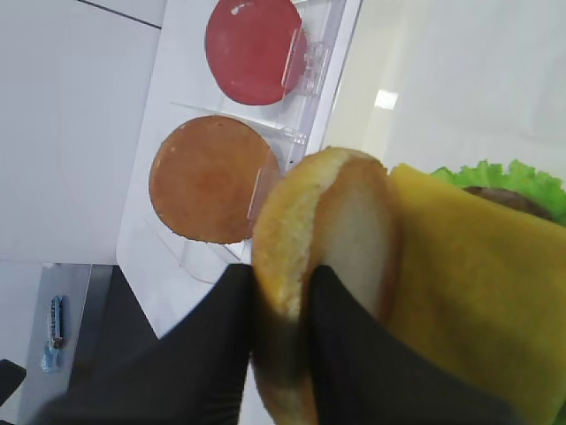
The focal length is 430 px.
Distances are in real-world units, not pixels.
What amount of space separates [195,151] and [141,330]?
387 millimetres

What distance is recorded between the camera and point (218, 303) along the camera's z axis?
0.093 meters

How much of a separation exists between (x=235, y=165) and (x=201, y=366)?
238 millimetres

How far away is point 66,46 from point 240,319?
24.95 inches

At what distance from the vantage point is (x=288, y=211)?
10.8 cm

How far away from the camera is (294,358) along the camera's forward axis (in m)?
0.101

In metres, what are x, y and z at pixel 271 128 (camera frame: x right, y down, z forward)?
(-0.010, -0.051, 0.311)

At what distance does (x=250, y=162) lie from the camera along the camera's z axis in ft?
0.997

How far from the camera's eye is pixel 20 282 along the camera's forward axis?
117.6cm

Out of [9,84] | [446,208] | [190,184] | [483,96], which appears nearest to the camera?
[446,208]

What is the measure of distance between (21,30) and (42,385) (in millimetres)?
736

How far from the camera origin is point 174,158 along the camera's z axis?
0.932ft

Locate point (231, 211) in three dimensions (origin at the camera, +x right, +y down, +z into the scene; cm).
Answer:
(-3.9, 0.9, 30.6)

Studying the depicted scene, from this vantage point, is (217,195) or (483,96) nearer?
(483,96)

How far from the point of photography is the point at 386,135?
250mm

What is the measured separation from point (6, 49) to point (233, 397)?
64.4 cm

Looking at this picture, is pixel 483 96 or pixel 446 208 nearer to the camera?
pixel 446 208

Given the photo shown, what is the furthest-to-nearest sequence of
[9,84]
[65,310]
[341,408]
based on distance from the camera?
[65,310] > [9,84] > [341,408]

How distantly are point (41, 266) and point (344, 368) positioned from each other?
1.344 meters

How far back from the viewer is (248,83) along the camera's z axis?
298mm

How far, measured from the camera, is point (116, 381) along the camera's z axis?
0.207 feet

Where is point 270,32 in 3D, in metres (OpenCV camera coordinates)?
(-0.010, -0.113, 0.293)

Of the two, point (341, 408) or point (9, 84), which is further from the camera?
point (9, 84)
